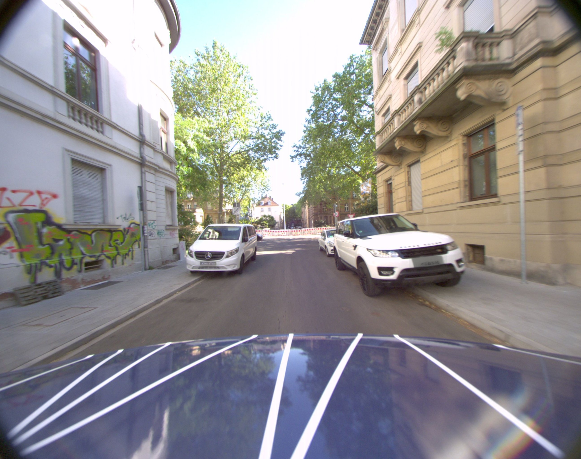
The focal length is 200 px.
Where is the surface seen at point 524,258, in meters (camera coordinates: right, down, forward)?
(4.99, 0.58, 4.37)

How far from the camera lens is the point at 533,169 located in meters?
4.31

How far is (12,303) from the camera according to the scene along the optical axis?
13.8 feet

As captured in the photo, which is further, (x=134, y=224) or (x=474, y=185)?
(x=134, y=224)

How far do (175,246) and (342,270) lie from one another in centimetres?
829

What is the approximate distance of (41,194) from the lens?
16.2ft

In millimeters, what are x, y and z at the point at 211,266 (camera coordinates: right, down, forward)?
(-2601, 1134, 6640)

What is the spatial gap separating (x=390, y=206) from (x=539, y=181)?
7.91m

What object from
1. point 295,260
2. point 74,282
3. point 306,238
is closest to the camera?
point 74,282

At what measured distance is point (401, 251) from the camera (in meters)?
4.07

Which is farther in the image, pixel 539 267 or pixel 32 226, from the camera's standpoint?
pixel 32 226

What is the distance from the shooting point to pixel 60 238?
5.29 m

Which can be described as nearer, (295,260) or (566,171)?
(566,171)

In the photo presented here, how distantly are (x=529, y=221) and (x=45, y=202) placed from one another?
36.9 feet

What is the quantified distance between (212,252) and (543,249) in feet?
26.8

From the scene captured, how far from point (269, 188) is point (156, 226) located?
122 ft

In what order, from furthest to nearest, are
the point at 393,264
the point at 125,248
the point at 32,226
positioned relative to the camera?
1. the point at 125,248
2. the point at 32,226
3. the point at 393,264

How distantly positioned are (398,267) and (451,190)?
181 inches

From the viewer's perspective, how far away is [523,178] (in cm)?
422

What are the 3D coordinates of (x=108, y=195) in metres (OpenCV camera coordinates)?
(-5.99, -1.20, 6.67)

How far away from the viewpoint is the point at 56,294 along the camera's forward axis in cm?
495

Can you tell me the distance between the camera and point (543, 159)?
413 centimetres

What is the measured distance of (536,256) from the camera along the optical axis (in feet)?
13.8
